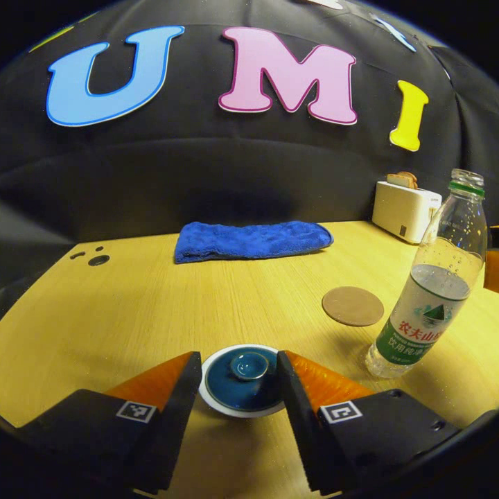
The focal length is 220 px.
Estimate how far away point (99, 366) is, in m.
0.19
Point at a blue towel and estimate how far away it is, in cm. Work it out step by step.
Location: (251, 240)
Endpoints: (176, 243), (331, 234)
Size in the image = sqrt((331 - 176)^2 + (243 - 234)^2) = 155 px
Physical size: about 32.2 cm
Distance = focal length * physical size / size in the image = 220 * 32.2 / 155 = 45.7 cm
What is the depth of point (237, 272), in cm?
38.8
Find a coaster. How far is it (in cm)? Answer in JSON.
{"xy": [353, 305], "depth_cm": 27.5}
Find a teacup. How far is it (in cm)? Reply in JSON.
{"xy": [241, 381], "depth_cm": 13.3}
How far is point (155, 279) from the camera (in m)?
0.37
